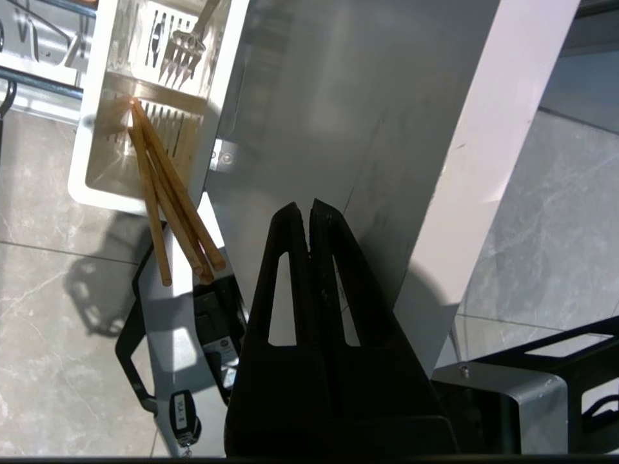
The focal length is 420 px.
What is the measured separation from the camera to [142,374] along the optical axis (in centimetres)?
72.9

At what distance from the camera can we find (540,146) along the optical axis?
1.049 metres

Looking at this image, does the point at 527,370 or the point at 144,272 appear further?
the point at 144,272

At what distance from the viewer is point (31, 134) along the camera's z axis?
2.366 ft

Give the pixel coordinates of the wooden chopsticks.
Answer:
(169, 200)

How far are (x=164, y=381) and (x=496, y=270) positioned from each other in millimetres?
867

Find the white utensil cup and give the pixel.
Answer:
(100, 168)

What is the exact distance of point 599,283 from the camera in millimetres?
1266

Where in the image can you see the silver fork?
(184, 44)

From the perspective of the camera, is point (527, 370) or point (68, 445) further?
point (68, 445)

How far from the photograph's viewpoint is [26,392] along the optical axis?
85.4 centimetres

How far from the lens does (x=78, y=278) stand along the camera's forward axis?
0.820m

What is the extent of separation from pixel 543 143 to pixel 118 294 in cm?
102.5

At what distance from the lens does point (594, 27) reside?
0.570 m

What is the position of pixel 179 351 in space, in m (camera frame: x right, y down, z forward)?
(-0.214, 0.195, 0.670)

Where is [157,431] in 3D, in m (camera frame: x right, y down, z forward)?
(-0.370, 0.481, 0.982)

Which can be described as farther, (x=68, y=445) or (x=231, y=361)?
(x=68, y=445)

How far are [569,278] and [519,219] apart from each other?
27.2 centimetres

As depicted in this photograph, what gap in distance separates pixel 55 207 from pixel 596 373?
33.56 inches

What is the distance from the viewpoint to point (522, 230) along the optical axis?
1.119 m
